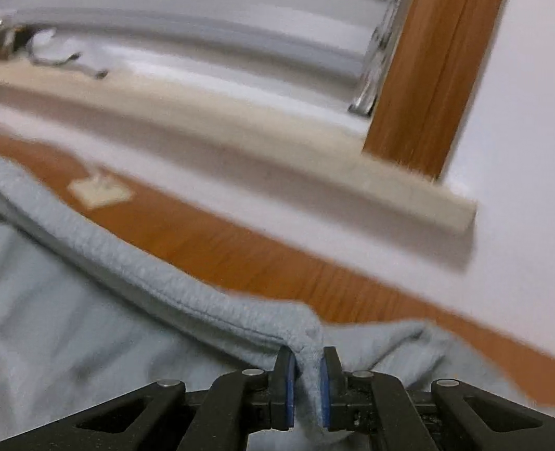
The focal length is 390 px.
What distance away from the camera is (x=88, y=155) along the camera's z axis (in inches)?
18.69

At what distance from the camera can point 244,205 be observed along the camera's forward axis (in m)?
0.412

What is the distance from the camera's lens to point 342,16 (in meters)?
0.387

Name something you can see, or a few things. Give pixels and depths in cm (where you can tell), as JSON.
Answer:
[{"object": "grey garment", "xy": [14, 311]}, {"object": "wooden table", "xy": [280, 259], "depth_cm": 36.6}]

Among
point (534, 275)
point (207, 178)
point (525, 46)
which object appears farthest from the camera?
point (207, 178)

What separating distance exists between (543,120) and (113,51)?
0.559 m

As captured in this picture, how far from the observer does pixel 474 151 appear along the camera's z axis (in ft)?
1.017

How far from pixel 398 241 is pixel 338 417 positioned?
29.6 centimetres

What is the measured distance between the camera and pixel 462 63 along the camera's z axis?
0.280 meters

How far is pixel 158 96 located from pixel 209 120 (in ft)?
0.228

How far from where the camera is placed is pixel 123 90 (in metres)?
0.380

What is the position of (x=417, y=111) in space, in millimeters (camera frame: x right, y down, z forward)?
(116, -99, 307)

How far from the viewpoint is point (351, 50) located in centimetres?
39.5

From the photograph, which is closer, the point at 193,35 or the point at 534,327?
the point at 534,327

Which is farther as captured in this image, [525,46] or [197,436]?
[525,46]

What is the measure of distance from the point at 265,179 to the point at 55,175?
25.8 cm

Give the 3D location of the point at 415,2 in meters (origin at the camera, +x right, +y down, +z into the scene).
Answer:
(0.112, -0.195, 0.281)

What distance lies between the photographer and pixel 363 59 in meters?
0.392
